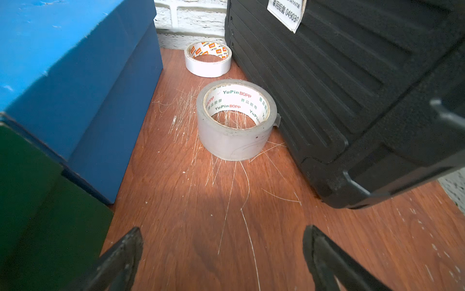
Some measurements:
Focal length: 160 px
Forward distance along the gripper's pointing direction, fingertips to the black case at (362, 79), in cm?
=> ~5.3 cm
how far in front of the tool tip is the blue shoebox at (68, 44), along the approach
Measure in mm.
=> ~57 mm
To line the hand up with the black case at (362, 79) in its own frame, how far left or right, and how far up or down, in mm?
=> 90 mm right, 75 mm up
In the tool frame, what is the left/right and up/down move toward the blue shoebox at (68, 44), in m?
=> 0.103 m left, 0.094 m up
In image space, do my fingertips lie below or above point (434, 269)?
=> above
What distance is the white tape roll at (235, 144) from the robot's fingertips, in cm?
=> ~9.6 cm
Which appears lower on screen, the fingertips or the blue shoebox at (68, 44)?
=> the fingertips
